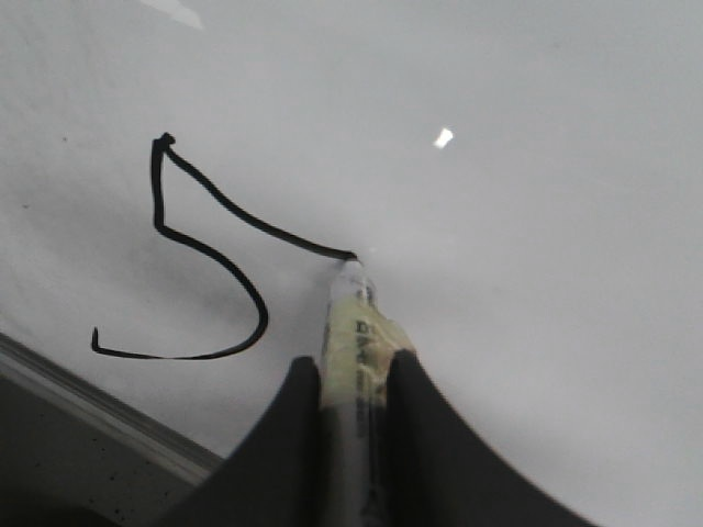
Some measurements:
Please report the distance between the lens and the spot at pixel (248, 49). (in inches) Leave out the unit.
7.2

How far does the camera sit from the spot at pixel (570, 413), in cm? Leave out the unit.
20.1

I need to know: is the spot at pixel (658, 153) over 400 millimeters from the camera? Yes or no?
No

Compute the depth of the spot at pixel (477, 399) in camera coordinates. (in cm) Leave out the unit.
20.8

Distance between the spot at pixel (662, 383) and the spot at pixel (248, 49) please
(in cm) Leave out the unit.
18.3

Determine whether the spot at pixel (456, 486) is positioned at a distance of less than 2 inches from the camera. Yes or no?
No

